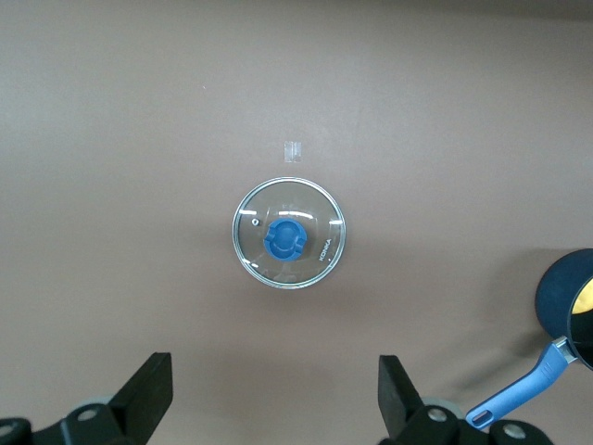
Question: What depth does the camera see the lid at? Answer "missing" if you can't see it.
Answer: 50 centimetres

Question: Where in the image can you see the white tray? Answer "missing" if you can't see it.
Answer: missing

